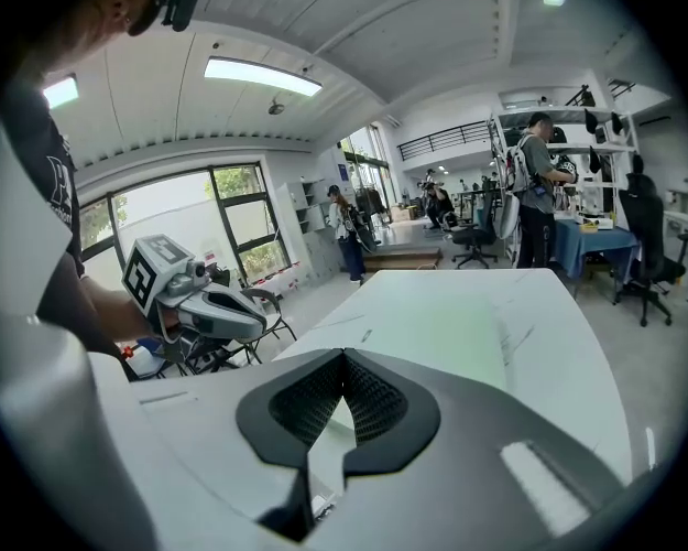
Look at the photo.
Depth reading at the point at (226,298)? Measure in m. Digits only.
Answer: 0.21
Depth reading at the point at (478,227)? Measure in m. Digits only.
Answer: 1.81
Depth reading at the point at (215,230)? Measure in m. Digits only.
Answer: 2.30
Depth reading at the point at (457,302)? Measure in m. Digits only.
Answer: 0.41
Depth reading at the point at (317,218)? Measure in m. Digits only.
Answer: 2.87
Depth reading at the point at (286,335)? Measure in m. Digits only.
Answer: 1.84
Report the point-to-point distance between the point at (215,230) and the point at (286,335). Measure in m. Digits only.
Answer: 2.08
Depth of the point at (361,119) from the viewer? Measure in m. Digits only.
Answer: 2.27
